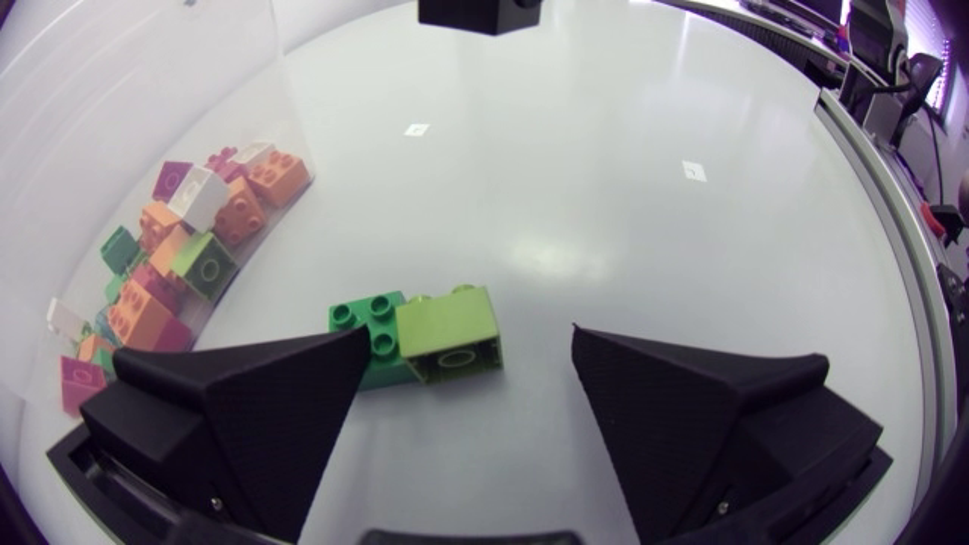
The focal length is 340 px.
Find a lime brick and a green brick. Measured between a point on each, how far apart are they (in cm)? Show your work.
Lime brick: at (203, 265), depth ≈ 14.3 cm
Green brick: at (445, 324), depth ≈ 10.2 cm
Offset across the image ≈ 13.5 cm
Depth offset = 14.3 - 10.2 = 4.1 cm
Straight-line distance = sqrt(offset across the image^2 + depth offset^2) = sqrt(13.5^2 + 4.1^2) = 14.1 cm
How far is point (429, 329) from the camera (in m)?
0.102
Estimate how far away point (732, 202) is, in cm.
16.3
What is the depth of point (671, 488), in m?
0.045
